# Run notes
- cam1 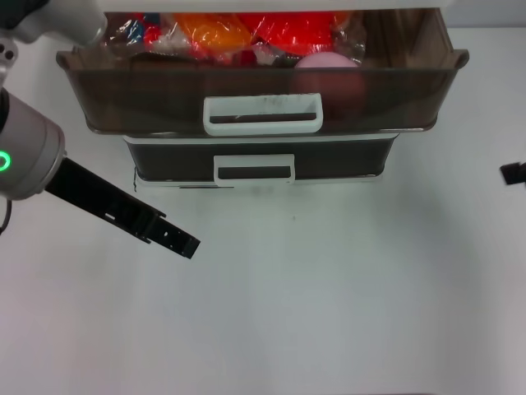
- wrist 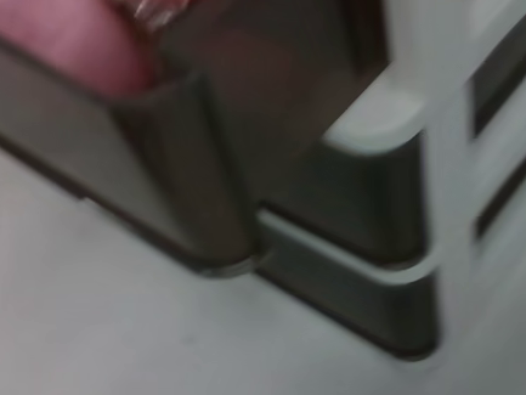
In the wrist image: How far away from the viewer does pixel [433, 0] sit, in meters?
0.234m
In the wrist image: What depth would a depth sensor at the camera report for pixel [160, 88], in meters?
0.172m
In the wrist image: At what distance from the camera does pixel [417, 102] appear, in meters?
0.256m
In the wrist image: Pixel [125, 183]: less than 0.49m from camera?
Yep
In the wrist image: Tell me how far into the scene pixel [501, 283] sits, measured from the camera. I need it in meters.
0.428m
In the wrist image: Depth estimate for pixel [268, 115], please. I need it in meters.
0.217m
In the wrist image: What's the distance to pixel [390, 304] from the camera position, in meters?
0.352m
